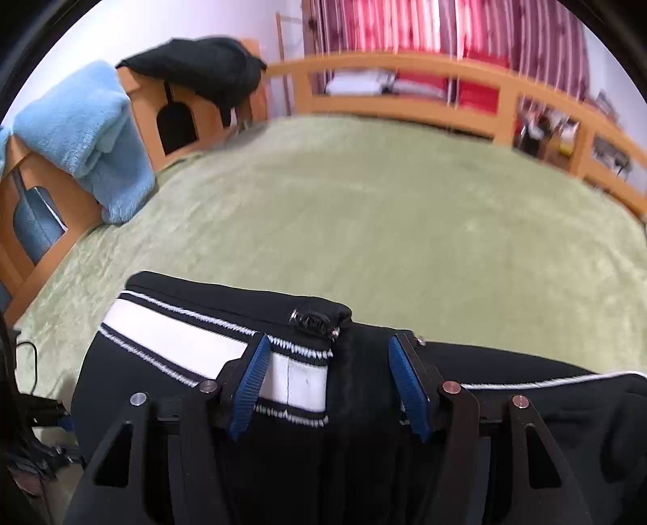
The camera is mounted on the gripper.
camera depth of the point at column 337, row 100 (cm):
67.3
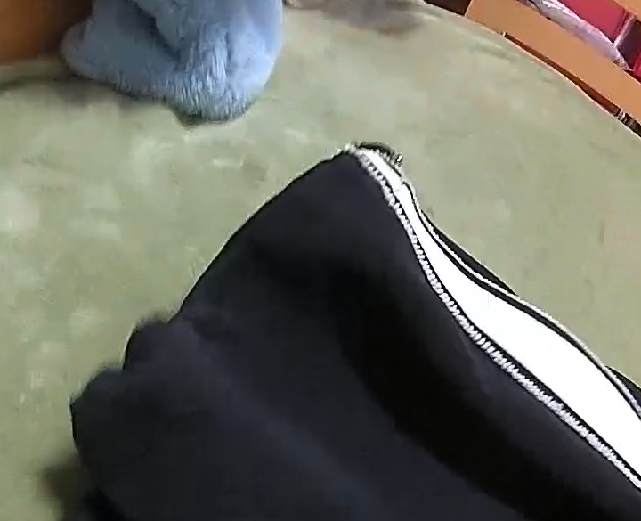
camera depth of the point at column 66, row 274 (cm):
17.8
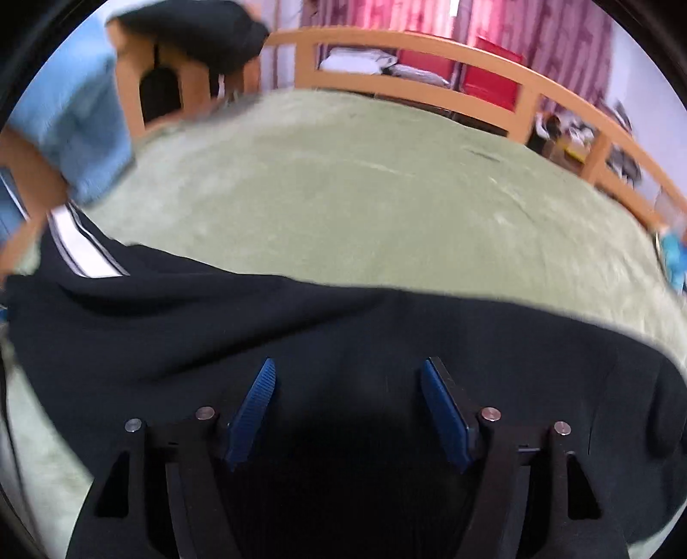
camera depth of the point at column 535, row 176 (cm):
43.7
